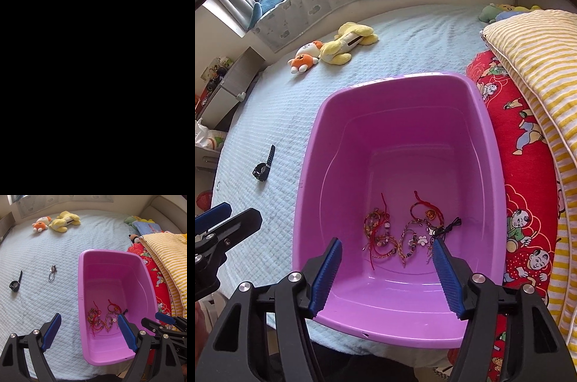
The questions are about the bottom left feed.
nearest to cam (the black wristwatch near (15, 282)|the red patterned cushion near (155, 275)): the red patterned cushion
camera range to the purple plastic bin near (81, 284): 23.4 centimetres
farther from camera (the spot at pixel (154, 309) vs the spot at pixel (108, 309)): the spot at pixel (108, 309)
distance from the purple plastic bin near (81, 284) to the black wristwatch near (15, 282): 42.3 centimetres
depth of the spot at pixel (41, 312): 34.9 centimetres
